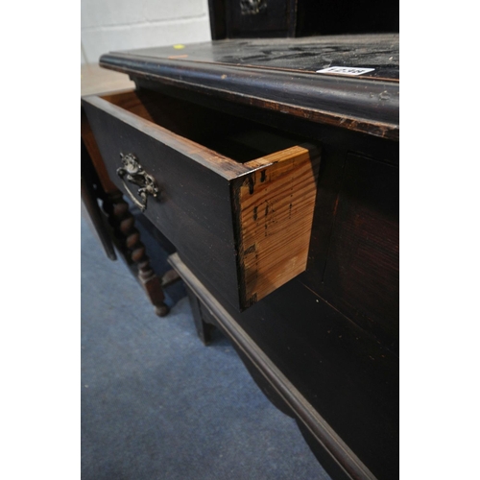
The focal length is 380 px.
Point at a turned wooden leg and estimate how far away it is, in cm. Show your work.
Location: (133, 249)
Opposite edges: (108, 193), (164, 315)
Size in the image = sqrt((164 - 108)**2 + (315 - 193)**2) = 134 px
Real size ~ 37.0 cm
Distance = focal length * real size / size in the image = 380 * 37.0 / 134 = 104.9 cm
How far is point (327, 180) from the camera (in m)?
0.366
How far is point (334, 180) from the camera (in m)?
0.359
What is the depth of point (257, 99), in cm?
34.9
